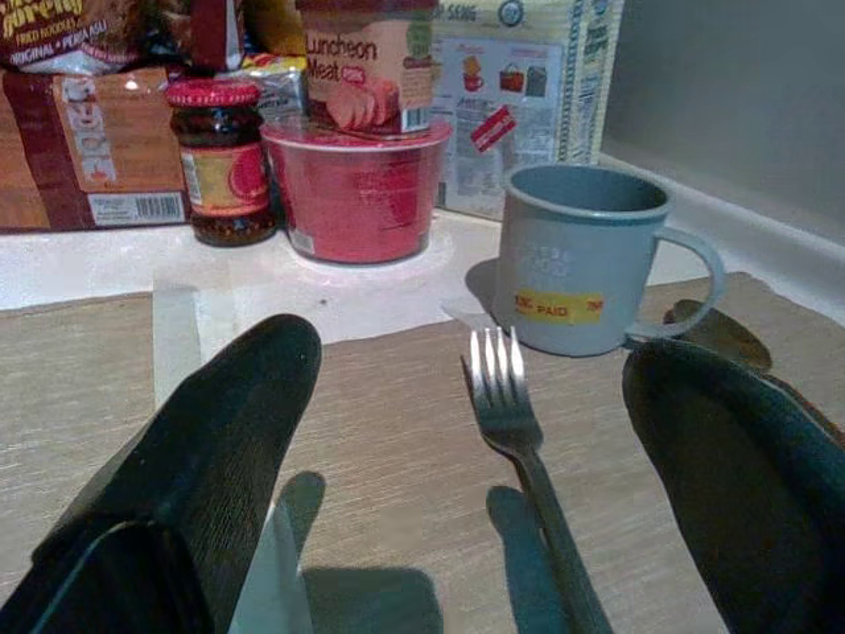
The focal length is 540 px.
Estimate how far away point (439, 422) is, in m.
0.229
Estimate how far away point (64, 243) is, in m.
0.381
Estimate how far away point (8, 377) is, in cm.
24.5
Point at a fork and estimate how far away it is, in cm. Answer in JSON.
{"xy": [508, 425], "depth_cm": 22.6}
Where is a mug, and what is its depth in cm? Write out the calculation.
Location: (582, 227)
Endpoints: (499, 253), (724, 274)
Size in pixels = sqrt((724 - 499)^2 + (274 - 253)^2) = 226 px
Physical size ≈ 10.3 cm
Depth = focal length * physical size / size in pixels = 540 * 10.3 / 226 = 24.6 cm
